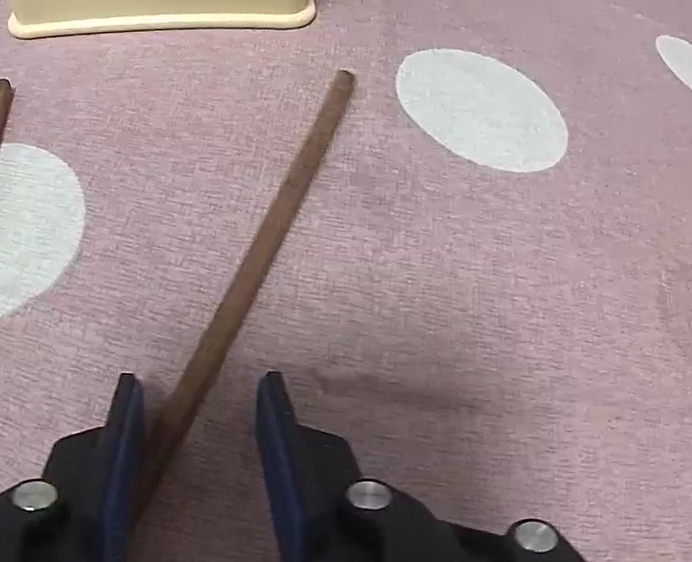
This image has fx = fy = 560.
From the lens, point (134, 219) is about 150 millimetres away.
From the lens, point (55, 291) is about 134 millimetres away.
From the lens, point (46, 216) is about 146 millimetres away.
